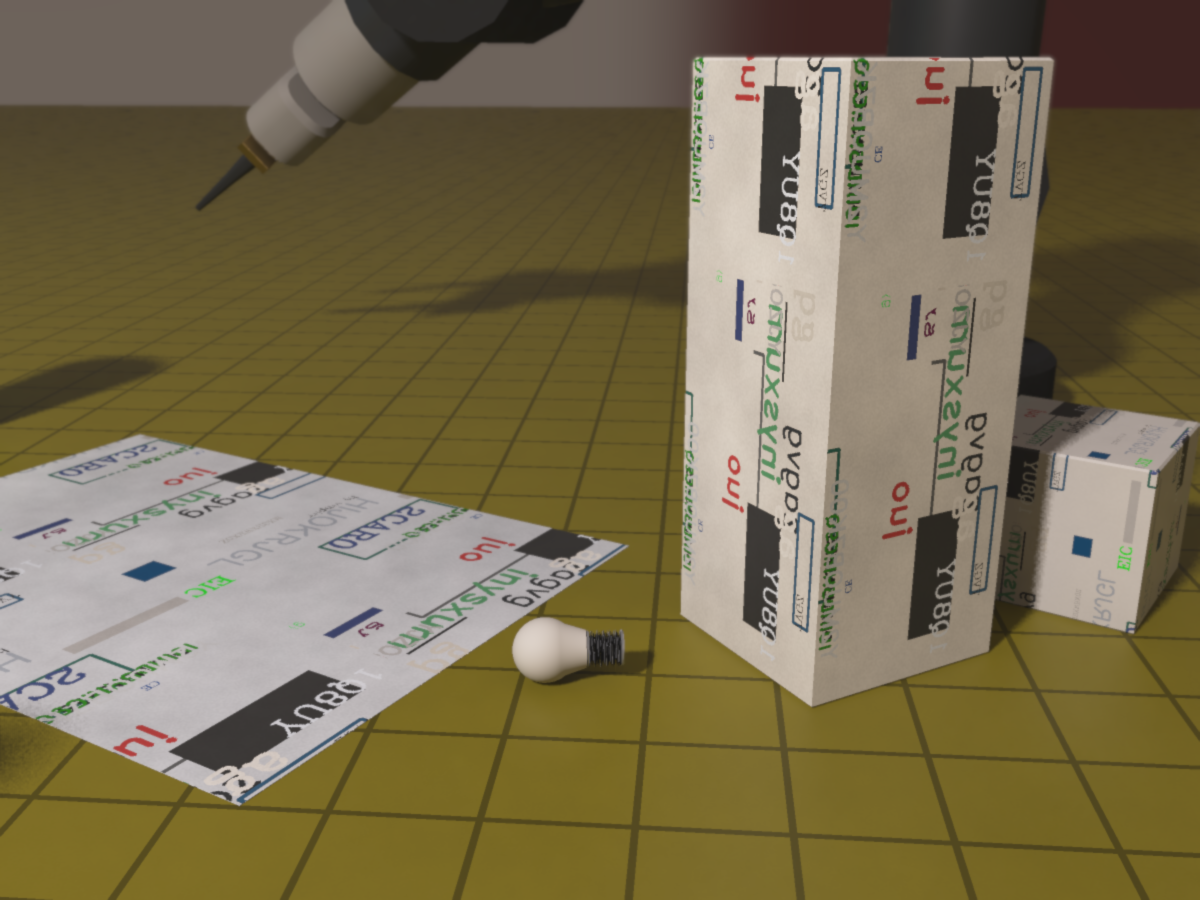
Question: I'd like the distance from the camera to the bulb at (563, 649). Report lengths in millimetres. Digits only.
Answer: 378

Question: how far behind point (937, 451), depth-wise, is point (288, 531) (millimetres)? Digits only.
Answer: 142

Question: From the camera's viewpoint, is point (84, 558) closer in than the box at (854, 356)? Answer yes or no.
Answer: no

